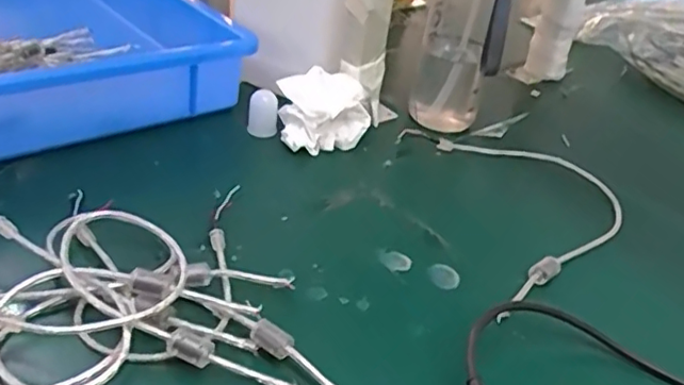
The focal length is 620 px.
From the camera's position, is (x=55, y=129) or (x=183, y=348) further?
(x=55, y=129)

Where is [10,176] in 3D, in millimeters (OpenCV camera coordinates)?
(-265, -13, 497)

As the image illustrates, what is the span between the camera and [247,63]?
2.016ft

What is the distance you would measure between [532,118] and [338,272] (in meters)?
0.371

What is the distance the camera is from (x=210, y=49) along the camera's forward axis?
576 millimetres

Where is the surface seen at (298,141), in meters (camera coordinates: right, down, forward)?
(-0.041, -0.048, 0.589)

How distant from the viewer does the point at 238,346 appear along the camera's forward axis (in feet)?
1.283

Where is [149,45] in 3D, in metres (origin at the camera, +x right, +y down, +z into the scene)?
(-0.188, -0.144, 0.608)

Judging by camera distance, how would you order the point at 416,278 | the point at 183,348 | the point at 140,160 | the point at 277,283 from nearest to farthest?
the point at 183,348, the point at 277,283, the point at 416,278, the point at 140,160

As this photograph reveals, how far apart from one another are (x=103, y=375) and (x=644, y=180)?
553 mm

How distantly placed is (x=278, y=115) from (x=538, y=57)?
38.1 cm

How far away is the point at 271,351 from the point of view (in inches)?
15.21

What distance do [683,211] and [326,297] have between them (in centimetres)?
40.1

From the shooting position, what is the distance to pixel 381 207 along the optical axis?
53.6 centimetres

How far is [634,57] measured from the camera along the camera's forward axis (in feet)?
2.814

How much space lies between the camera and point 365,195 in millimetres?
550

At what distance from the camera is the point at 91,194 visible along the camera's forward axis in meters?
0.496

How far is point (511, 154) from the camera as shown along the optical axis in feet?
2.086

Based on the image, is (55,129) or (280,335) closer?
(280,335)

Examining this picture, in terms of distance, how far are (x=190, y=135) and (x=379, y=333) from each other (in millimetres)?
281

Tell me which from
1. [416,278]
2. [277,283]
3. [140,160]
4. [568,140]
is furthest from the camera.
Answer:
[568,140]

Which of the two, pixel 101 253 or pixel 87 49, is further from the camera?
pixel 87 49

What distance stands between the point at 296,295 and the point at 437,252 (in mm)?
128
